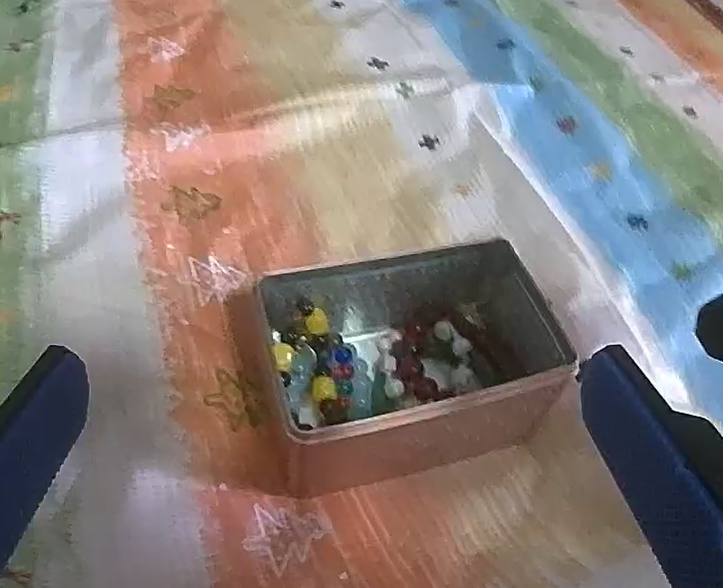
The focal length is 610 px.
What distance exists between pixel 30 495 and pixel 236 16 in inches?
22.07

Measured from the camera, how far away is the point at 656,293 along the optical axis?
0.399m

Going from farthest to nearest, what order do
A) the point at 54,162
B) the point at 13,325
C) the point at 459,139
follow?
the point at 459,139, the point at 54,162, the point at 13,325

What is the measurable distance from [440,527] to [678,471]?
22.4 cm

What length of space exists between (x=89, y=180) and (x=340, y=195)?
0.178 m

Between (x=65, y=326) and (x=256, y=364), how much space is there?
0.364ft

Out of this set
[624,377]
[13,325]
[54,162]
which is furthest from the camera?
[54,162]

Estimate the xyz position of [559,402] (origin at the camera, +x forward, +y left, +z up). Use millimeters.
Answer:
(333, -111, -64)

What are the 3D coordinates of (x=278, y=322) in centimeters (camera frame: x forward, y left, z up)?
(31.3, 4.2, -1.5)

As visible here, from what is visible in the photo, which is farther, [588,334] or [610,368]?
[588,334]

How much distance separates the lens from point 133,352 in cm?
31.7

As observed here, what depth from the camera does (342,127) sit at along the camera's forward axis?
0.467 m

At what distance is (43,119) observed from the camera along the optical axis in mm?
421

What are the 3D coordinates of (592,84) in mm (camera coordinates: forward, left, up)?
(564, -237, 204)

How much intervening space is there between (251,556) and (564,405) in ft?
0.610

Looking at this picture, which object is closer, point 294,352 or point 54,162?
point 294,352

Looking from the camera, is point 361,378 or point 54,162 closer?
point 361,378

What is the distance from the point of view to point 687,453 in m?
0.077

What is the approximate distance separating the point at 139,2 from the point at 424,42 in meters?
0.295

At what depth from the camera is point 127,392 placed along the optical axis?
0.990 ft

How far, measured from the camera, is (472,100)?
0.499 m

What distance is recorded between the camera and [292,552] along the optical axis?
0.267m

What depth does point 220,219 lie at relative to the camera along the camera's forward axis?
396 millimetres
